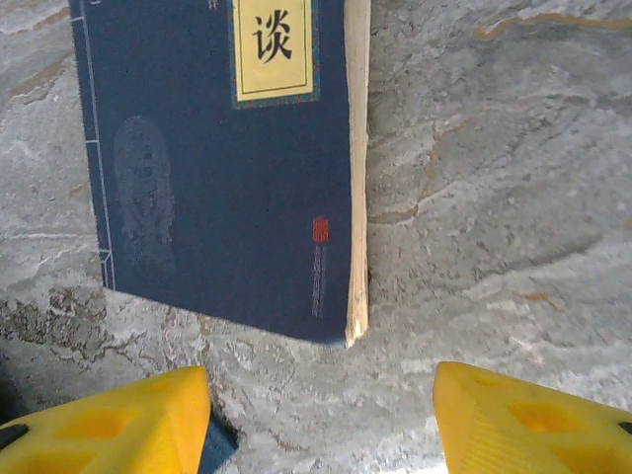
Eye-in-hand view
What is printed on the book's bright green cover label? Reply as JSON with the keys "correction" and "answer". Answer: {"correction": "The label is yellow, not green.", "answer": "The Chinese character 谈 is visible on it."}
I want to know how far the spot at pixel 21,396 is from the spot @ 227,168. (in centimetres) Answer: 24 centimeters.
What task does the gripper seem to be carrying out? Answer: Possibly reaching for a book
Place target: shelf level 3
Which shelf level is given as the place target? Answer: Level 3
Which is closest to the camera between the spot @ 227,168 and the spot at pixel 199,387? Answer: The spot at pixel 199,387.
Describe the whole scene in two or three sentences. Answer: A dark blue book with a yellow title label and a small red seal mark lies on a grey, stone-patterned surface. Two yellow gripper fingers come in from the bottom corners of the view. Part of another dark blue item shows beside the left finger.
